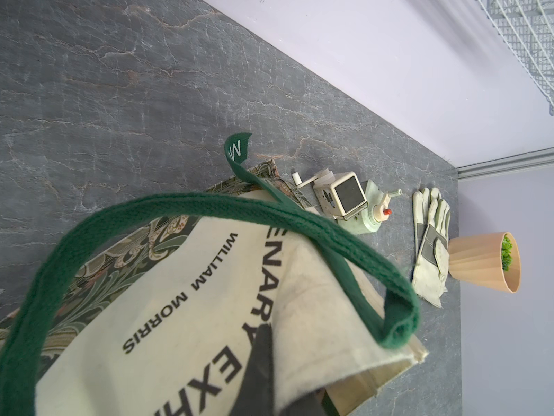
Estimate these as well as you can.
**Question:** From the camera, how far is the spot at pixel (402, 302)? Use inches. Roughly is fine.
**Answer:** 3 in.

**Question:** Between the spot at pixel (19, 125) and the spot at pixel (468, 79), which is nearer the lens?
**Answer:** The spot at pixel (19, 125).

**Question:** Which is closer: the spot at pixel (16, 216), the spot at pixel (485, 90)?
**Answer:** The spot at pixel (16, 216).

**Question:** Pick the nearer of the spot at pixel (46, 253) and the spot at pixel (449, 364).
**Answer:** The spot at pixel (46, 253).

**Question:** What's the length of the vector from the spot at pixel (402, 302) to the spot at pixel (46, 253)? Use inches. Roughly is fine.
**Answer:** 13 in.

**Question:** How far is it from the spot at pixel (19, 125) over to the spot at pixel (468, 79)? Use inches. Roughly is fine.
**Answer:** 27 in.

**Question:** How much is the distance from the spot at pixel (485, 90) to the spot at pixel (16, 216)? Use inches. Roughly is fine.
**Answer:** 30 in.

